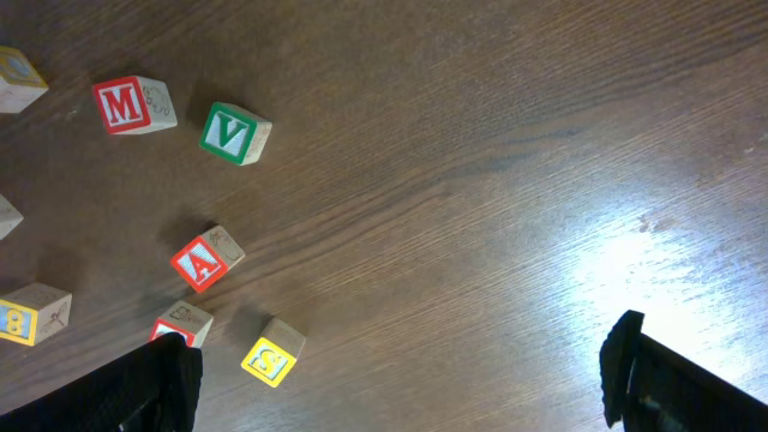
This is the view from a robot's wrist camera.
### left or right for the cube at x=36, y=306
left

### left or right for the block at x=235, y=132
left

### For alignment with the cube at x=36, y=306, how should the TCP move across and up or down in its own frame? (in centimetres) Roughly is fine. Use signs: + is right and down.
[-25, 10]

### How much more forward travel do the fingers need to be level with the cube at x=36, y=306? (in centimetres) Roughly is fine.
15

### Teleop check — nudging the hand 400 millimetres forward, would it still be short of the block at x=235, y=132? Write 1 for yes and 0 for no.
0

